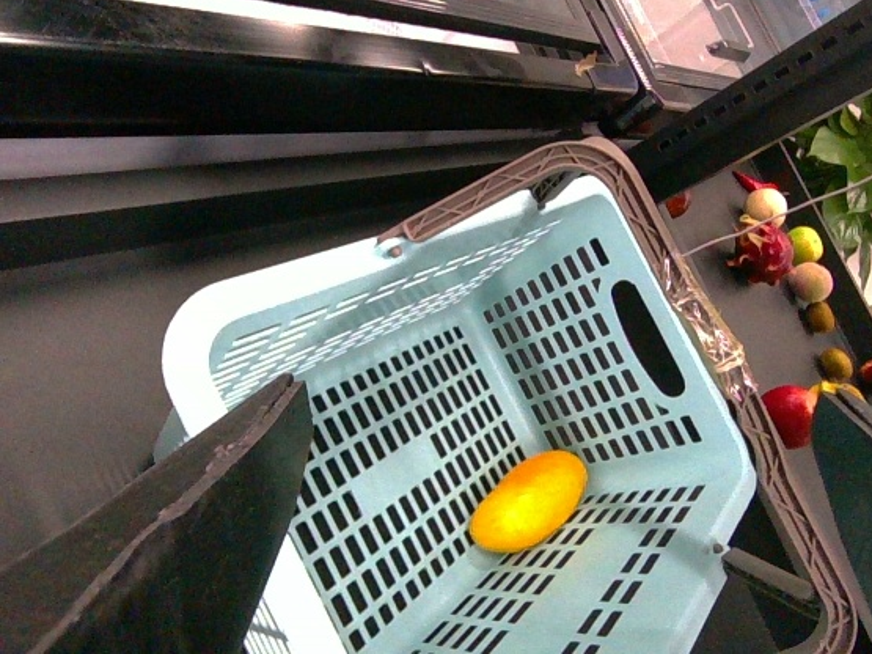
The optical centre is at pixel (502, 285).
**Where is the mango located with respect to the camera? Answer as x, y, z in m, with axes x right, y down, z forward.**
(0.024, 0.180, 0.519)

